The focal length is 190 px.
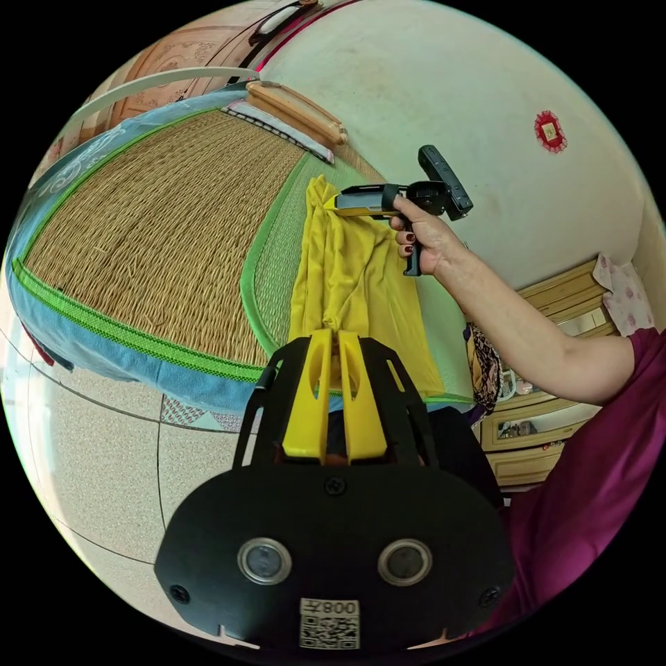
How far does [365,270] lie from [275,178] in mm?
285

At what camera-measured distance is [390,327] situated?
1.267 ft

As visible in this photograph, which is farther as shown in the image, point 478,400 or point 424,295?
point 478,400

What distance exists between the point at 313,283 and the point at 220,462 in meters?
0.836

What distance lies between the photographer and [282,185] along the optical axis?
1.083 feet

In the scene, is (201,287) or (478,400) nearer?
(201,287)

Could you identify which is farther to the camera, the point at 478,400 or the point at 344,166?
the point at 478,400

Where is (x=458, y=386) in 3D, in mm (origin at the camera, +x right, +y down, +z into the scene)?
(510, 194, 696)

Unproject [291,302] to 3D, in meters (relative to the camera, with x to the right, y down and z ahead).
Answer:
(-0.061, -0.050, 0.263)

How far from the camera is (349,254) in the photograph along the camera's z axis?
14.59 inches

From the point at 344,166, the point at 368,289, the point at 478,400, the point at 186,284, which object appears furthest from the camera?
the point at 478,400

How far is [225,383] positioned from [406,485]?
20.9 centimetres

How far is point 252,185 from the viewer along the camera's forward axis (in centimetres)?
27.6

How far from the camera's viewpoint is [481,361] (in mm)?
959

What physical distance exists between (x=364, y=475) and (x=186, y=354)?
0.627 feet

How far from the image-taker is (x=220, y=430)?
69.8 cm

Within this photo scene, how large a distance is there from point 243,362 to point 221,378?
1.25 inches

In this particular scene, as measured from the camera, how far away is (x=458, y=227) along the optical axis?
1.148 meters

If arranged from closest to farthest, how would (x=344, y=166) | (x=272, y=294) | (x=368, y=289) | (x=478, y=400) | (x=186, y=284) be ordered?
(x=186, y=284) → (x=272, y=294) → (x=368, y=289) → (x=344, y=166) → (x=478, y=400)

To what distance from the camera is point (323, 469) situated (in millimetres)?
51

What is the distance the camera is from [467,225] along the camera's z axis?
111.3cm

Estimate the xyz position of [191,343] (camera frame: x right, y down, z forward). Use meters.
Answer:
(-0.145, 0.004, 0.164)

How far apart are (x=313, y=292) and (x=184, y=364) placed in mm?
195
